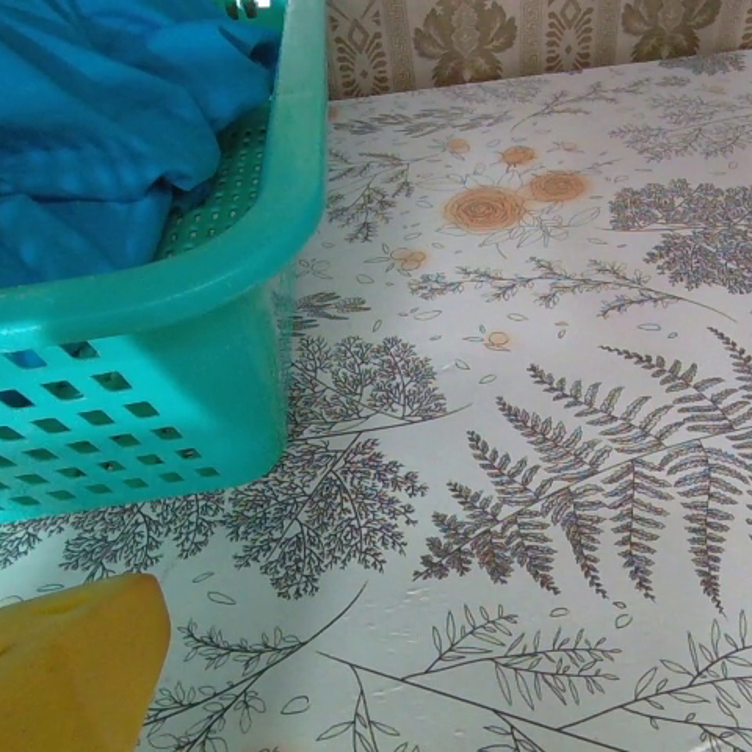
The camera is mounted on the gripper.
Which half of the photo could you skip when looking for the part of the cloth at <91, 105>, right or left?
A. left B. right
B
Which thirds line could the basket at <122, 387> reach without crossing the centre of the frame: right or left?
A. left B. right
A
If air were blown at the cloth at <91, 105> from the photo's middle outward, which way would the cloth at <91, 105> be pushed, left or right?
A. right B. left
B
